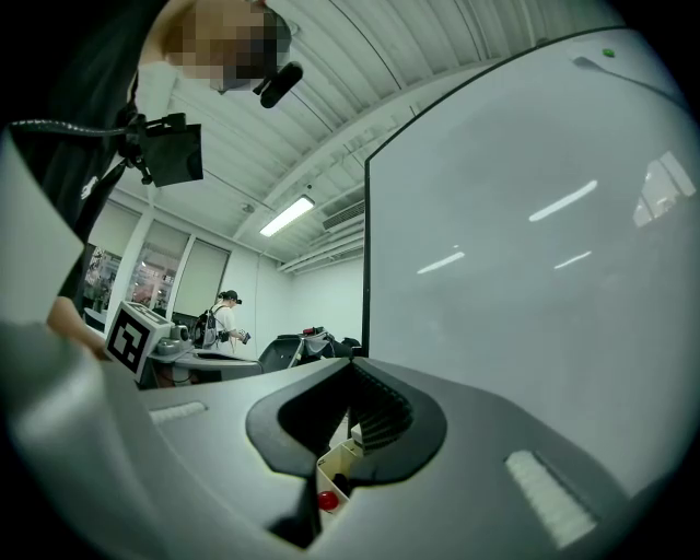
**Question:** Which one is farther, camera-wise: the point at (x=216, y=236) or the point at (x=277, y=218)?
**Answer:** That would be the point at (x=216, y=236).

**Question:** Which one is farther, camera-wise: the point at (x=409, y=143) or the point at (x=269, y=238)?
**Answer:** That would be the point at (x=269, y=238).

**Question:** Which one is farther, camera-wise: the point at (x=277, y=254) or the point at (x=470, y=259)?
**Answer:** That would be the point at (x=277, y=254).

**Question:** Any idea how far the point at (x=216, y=236) is from the point at (x=470, y=259)?
**Answer:** That's roughly 13.2 ft.

**Question:** distance from camera to the point at (x=277, y=228)?
**Answer:** Roughly 7.4 ft.

